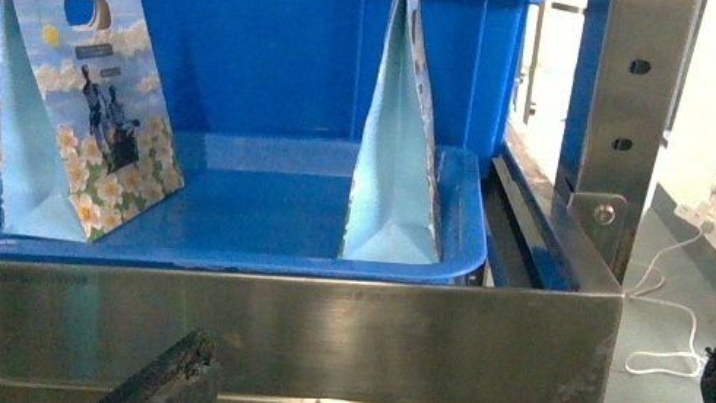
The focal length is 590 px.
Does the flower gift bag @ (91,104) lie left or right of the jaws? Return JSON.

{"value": "left"}

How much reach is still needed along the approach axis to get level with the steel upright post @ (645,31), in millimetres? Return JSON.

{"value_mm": 270}

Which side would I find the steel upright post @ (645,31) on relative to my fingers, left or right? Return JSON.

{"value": "right"}

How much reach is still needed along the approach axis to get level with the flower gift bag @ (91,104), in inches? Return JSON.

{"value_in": 10.5}

